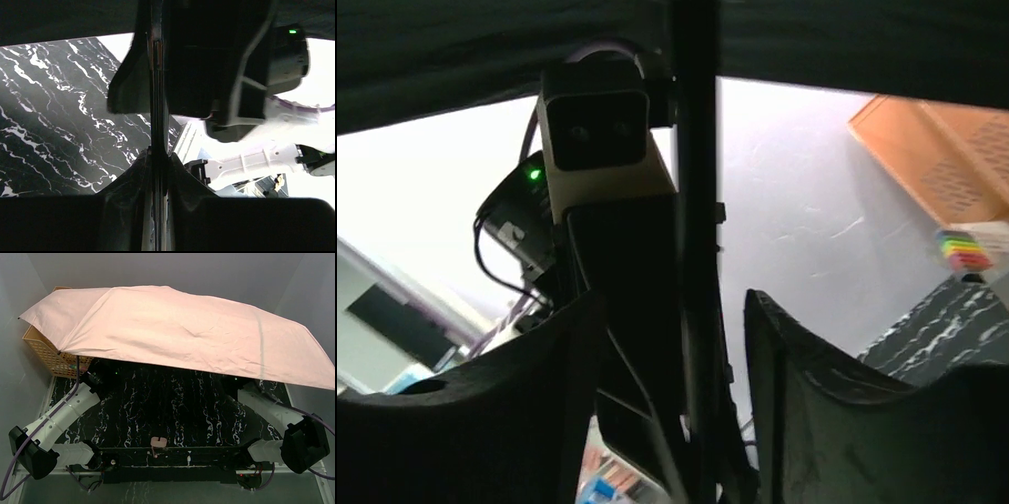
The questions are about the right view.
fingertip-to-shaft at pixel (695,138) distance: 61 mm
